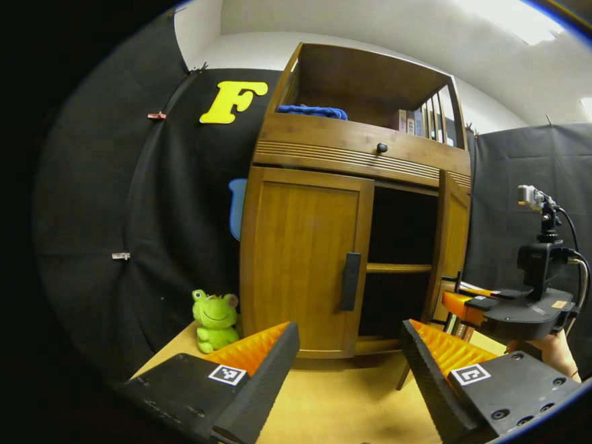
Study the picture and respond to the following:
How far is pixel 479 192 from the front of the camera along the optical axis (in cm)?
95.9

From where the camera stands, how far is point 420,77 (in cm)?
55.3

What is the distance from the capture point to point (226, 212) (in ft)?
2.979

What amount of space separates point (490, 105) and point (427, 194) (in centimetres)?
222.7

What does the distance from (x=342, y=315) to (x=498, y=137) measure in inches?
59.18

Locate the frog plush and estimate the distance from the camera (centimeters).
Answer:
(215, 318), 55.3 centimeters

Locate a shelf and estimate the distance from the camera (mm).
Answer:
(398, 268), 485 mm

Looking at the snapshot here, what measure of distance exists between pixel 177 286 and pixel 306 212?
2.653ft

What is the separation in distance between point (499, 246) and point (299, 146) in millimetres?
1203

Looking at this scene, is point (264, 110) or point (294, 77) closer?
point (294, 77)

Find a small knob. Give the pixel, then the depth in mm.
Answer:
(381, 148), 434 mm

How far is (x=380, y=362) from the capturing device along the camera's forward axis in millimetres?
530

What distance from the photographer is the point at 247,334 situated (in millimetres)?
474

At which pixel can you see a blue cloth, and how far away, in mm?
(313, 112), 511 mm

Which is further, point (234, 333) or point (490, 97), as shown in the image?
point (490, 97)

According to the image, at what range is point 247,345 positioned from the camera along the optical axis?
109mm

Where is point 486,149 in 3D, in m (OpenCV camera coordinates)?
(1.200, -0.570, 0.913)

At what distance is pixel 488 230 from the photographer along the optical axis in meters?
0.875

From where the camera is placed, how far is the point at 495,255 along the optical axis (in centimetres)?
80.0

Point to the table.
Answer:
[336,409]

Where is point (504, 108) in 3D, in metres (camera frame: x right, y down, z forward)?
(2.230, -1.552, 1.215)

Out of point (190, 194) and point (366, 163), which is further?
point (190, 194)
